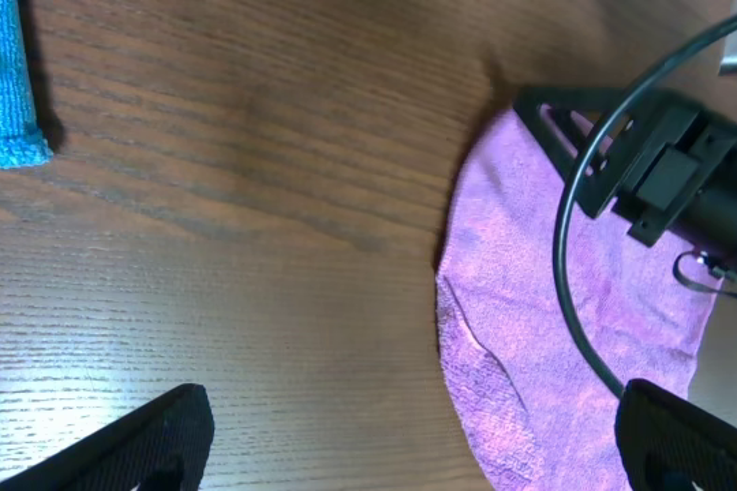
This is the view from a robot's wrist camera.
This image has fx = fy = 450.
Along the gripper's pointing direction, how far is the fingertip plane from the cloth at pixel (534, 403)? No need to be exact. Answer: 18 cm forward.
Robot, how far up or down in your own frame do you need to shift to line up with the cloth at pixel (534, 403)? No need to be exact. Answer: 19 cm down in the tool frame.
Would the jaws have to travel up or down in the wrist-cam image to be aimed directly at the blue towel at pixel (7, 143)? Answer: Up, as the camera sees it.
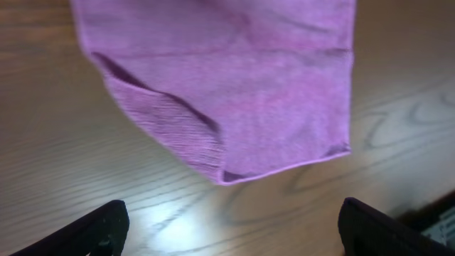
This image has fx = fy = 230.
Along the gripper's pointing direction, how far is the fingertip plane from the fuzzy purple fabric at pixel (225, 70)? No need to be exact. Answer: 18 cm forward.
Robot, how far up or down in your own frame do you need to shift to line up with the fuzzy purple fabric at pixel (225, 70)? No need to be exact. Answer: 2 cm up in the tool frame.
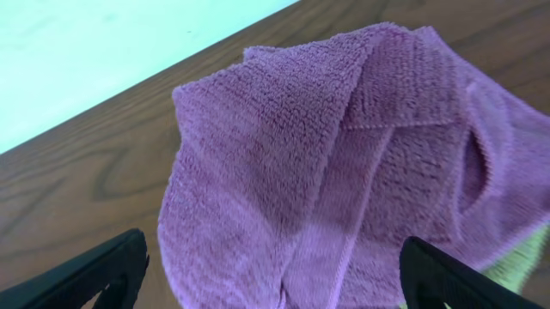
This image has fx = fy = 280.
Along the gripper's pointing direction, how far is the fingertip plane from the fuzzy purple fabric at pixel (362, 146)? No need to be exact. Answer: 5 cm forward.
Robot, how far up or down in your own frame do you need to shift to line up with the fuzzy purple fabric at pixel (362, 146)? No need to be exact. Answer: 2 cm up in the tool frame.
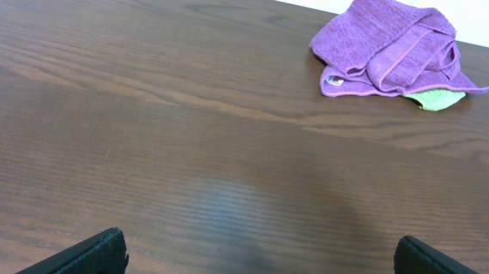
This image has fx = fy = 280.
Along the gripper's pointing direction, how far is the fingertip plane from the small white tag at pixel (335, 80)? No need to be exact. Answer: 31 cm forward.
Robot, how far up or down in your own frame do you need to shift to line up with the fuzzy purple fabric at pixel (386, 47)? No need to be exact. Answer: 4 cm up in the tool frame.
